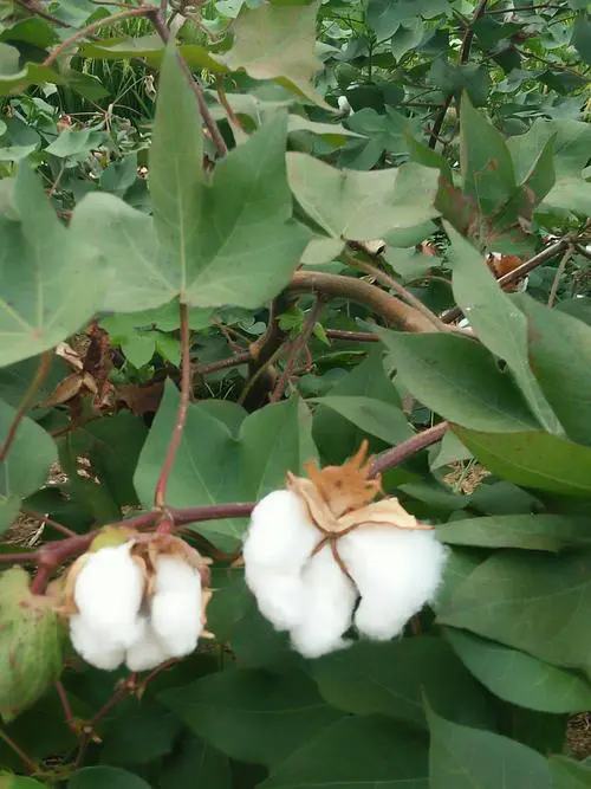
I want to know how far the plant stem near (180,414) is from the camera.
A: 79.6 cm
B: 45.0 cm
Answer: B
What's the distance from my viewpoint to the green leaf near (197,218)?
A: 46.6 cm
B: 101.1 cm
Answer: A
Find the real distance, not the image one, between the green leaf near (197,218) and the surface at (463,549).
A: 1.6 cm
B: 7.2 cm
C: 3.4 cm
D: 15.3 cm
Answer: D
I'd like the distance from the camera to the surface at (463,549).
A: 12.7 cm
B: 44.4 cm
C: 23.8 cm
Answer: B
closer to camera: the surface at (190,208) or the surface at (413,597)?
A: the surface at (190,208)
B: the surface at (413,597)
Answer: B
